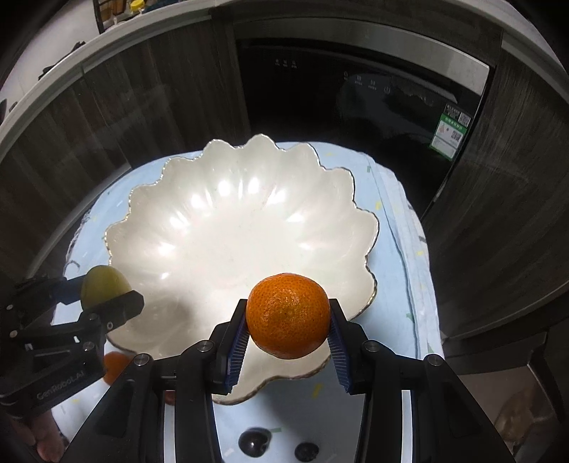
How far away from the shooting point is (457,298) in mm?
396

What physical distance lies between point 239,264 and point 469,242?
39.8cm

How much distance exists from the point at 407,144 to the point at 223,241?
331 millimetres

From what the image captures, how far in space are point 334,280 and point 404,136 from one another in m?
0.285

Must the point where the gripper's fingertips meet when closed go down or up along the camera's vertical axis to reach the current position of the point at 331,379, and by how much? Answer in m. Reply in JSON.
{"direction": "down", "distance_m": 0.085}

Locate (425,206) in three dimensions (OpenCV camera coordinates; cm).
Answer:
(26.3, -7.4, 35.1)

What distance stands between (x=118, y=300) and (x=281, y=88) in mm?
537

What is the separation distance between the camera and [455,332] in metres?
0.455

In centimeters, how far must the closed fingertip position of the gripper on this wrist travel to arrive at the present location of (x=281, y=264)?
10.1

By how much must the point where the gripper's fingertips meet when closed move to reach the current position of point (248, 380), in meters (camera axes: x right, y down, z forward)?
(-0.029, 0.061, 0.005)

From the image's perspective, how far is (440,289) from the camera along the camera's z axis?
43.5 cm

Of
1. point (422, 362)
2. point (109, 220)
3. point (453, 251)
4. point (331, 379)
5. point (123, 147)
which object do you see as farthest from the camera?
point (123, 147)

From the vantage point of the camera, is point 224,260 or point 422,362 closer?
point 422,362

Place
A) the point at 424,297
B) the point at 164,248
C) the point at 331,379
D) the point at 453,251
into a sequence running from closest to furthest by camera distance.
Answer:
1. the point at 331,379
2. the point at 424,297
3. the point at 164,248
4. the point at 453,251

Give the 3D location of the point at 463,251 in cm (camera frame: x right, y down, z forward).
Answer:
(34.3, 1.2, 32.5)

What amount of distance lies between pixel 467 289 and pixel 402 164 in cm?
31.0

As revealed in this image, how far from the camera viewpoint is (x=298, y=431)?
0.145 m

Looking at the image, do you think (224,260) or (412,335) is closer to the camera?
(412,335)

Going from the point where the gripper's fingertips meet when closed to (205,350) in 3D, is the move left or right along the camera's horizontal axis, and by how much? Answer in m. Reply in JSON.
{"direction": "left", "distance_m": 0.032}

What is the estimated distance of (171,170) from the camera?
0.805 ft

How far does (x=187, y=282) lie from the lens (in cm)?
22.4

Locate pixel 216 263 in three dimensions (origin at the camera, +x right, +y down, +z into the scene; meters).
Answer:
(-0.080, 0.020, 0.236)

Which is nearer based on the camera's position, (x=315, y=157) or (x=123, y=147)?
(x=315, y=157)

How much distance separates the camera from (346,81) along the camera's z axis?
30.3cm

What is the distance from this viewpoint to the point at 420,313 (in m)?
0.187

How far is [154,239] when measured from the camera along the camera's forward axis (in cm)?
24.0

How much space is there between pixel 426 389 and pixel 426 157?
0.359 m
